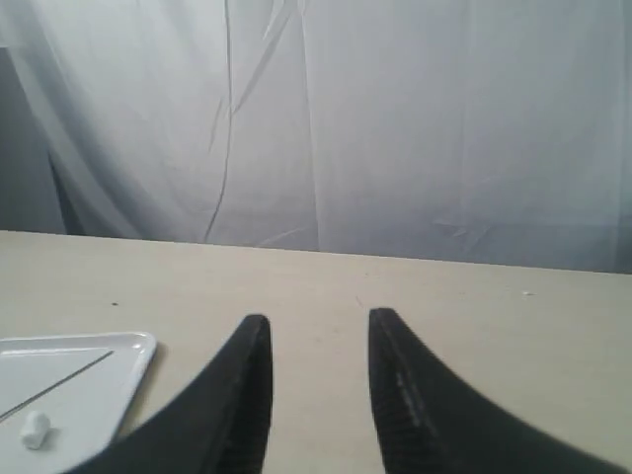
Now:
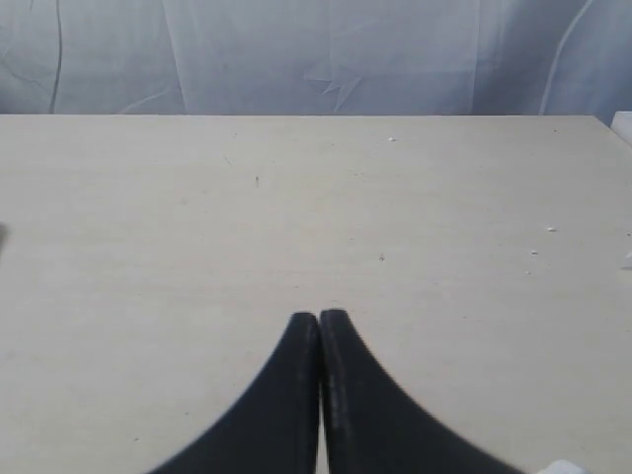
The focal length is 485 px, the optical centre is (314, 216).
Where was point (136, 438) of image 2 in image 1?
out of view
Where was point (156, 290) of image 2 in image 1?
[291, 429]
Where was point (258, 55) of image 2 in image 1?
[391, 200]
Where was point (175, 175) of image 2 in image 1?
[311, 310]
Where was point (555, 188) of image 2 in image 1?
out of view
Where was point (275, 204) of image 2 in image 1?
hidden
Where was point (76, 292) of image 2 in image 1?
hidden
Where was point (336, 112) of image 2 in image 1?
[464, 256]
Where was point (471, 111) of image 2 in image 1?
[614, 266]
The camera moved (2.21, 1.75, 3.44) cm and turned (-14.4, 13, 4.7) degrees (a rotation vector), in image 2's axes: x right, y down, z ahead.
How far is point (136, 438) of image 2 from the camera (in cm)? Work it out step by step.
Same point in image 1: out of view, so can't triangulate
Estimated depth: about 28.3 cm
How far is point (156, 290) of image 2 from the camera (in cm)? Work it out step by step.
Same point in image 1: (291, 429)
Lens distortion: small
Corrected for the turn = (291, 429) rotated by (14.4, -13, -4.7) degrees = (195, 305)
Parallax in x = 195 - 156 = 39 px
Pixels from centre = 195 - 314 = -119 px
Depth = (focal length * move right - pixels from centre * move ahead) / parallax = (485 * 2.21 - (-119) * 3.44) / 39 = (1071.85 - (-409.36)) / 39 = 1481.21 / 39 = 38.0 cm
